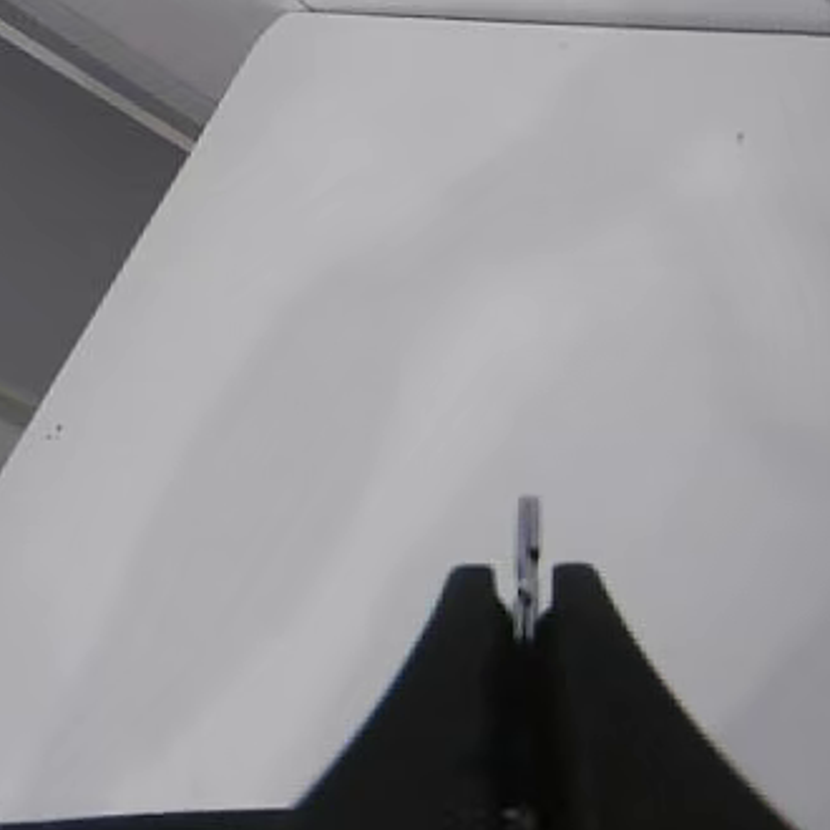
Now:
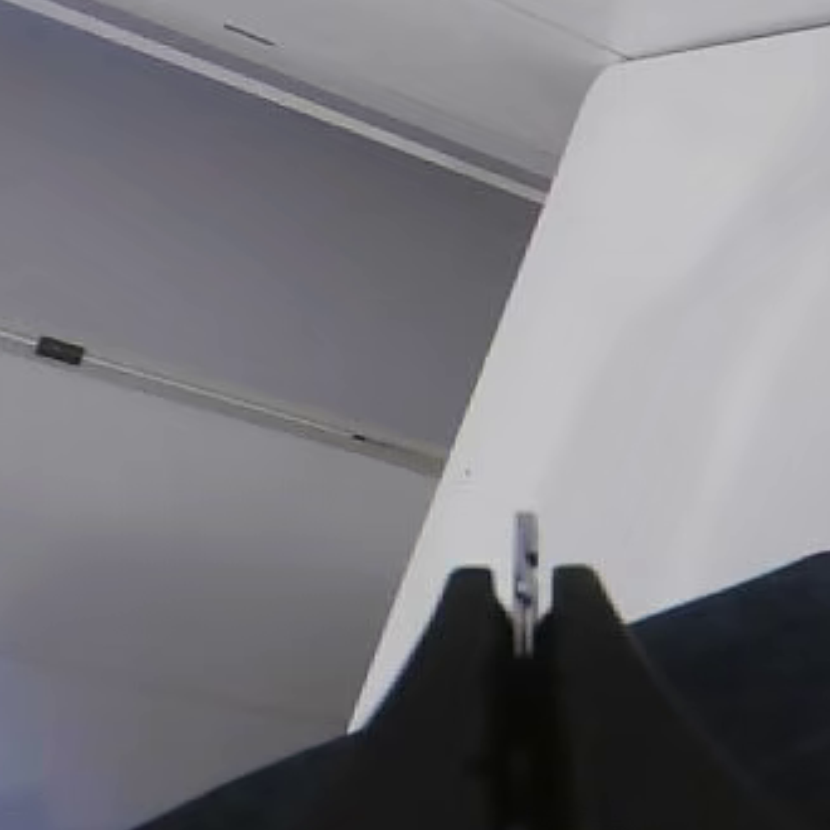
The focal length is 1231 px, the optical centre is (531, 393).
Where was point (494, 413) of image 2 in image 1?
[101, 366]
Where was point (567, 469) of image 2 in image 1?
[178, 439]
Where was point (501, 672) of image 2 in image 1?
on the gripper
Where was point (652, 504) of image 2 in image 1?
[271, 490]
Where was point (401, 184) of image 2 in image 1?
[27, 94]
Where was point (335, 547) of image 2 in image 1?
out of view
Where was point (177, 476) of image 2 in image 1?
out of view
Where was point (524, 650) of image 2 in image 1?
on the gripper
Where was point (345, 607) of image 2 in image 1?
out of view
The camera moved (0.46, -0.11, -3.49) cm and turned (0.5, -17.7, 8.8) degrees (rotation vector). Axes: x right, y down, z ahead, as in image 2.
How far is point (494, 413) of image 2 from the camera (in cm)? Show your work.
In image 1: (101, 366)
Lens distortion: small
Without the rotation = (101, 366) rotated by (-0.5, 17.7, -8.8) degrees = (498, 412)
Disparity in x = 498 - 494 = 4 px, too small to triangulate
Depth ≈ 71.6 cm
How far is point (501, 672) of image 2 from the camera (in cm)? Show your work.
In image 1: it moves with the camera, so can't triangulate
Depth ≈ 9.6 cm
